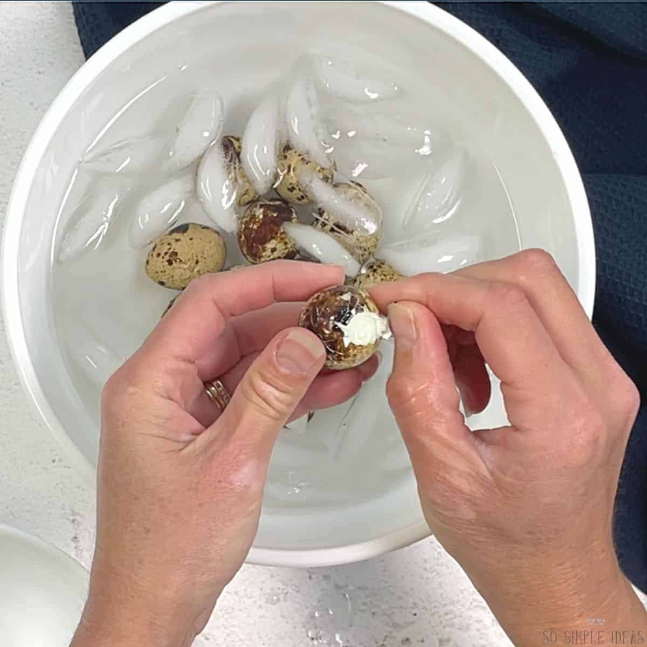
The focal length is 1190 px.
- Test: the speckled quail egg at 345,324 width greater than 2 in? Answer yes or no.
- No
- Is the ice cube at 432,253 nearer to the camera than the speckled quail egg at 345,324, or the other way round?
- The speckled quail egg
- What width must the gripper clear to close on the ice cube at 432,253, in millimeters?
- 15 mm
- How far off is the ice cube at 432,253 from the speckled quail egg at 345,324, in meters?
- 0.098 m
